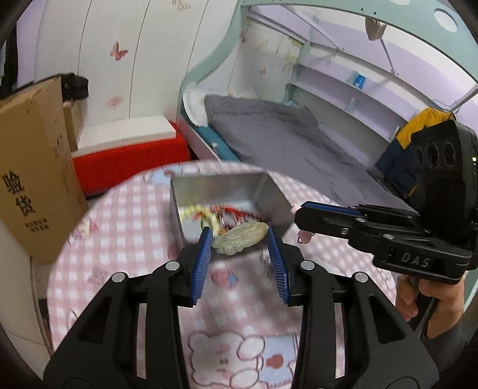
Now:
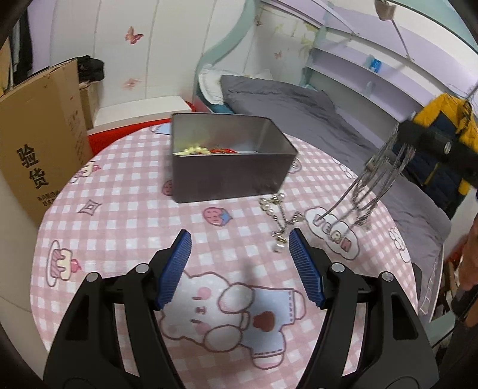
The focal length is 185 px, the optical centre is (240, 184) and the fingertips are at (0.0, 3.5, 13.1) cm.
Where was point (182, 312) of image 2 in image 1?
[209, 364]
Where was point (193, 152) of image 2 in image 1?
[194, 212]
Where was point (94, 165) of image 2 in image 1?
[91, 223]
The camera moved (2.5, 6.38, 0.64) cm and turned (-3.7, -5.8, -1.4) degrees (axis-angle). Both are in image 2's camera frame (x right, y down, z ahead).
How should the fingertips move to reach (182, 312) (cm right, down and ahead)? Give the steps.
Match in image 1: (209, 364)
Lens distortion: too large to triangulate
Depth ≈ 12.2 cm
Right of the camera ≈ -4.8 cm
Down from the camera ≈ 10.7 cm
From the fingertips = (right, down, depth) - fingertips = (-4.8, 10.7, 12.2) - (0.0, 3.5, 13.1) = (-4.8, 7.2, -0.9) cm
If I closed now, would that point be between the fingertips? no
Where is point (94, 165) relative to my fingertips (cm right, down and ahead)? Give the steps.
Match in image 1: (91, 223)
Lens distortion: too large to triangulate
Depth ≈ 20.6 cm
Right of the camera ≈ -21.1 cm
Down from the camera ≈ -2.8 cm
From the fingertips = (right, down, depth) - fingertips = (-21.1, -2.8, 20.6) - (0.0, 3.5, 13.1) = (-21.1, -6.3, 7.5) cm
If I closed now, would that point be between the fingertips? no
